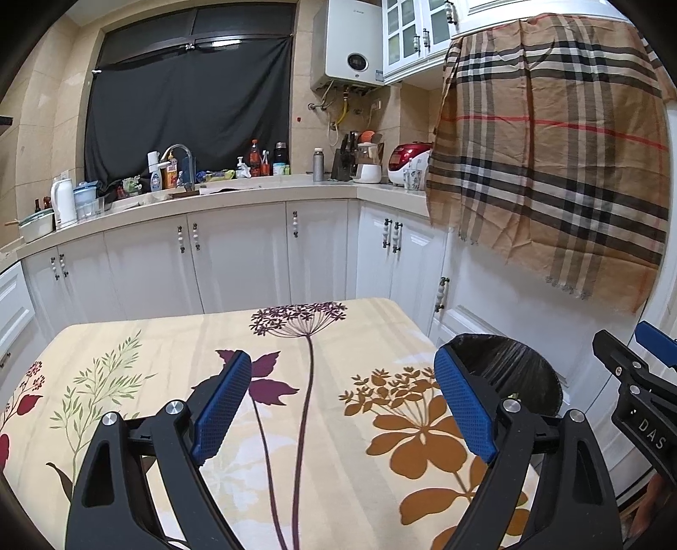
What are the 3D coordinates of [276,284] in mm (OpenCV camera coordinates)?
(-309, -1, 1211)

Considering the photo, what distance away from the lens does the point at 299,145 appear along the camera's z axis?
148.0cm

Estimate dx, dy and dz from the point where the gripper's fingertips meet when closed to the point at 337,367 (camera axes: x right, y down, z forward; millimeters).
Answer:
(-6, 75, 202)

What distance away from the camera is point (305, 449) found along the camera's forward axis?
21.7cm

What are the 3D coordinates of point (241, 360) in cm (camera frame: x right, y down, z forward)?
(-4.3, 3.3, 10.3)

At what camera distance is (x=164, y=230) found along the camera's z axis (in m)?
0.89

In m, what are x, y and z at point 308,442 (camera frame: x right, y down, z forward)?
(-0.034, 0.159, 0.225)

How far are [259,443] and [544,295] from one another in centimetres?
59.7

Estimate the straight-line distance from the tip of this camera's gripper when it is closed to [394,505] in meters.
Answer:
0.17

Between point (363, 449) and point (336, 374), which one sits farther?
point (336, 374)

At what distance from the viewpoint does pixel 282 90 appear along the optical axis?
4.311 feet

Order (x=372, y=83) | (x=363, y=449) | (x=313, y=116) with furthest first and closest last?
1. (x=313, y=116)
2. (x=372, y=83)
3. (x=363, y=449)

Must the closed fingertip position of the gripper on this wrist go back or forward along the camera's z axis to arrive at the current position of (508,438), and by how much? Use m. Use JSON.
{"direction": "back", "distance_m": 0.076}

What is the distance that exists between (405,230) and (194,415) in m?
0.92

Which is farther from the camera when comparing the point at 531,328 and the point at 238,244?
the point at 238,244

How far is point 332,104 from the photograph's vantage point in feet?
4.56

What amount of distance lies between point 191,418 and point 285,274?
1169mm

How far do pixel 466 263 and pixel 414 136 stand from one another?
41.61 inches

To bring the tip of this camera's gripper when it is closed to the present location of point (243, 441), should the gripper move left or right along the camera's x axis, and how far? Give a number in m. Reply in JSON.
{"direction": "left", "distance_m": 0.101}

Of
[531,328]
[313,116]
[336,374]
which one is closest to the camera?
[336,374]

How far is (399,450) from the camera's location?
21.6cm

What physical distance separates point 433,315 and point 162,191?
1.59m

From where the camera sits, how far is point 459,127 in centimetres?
52.7

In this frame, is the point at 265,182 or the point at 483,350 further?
the point at 265,182

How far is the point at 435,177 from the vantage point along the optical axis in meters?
0.60

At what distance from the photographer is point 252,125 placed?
1356mm

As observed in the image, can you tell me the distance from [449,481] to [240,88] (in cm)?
192.1
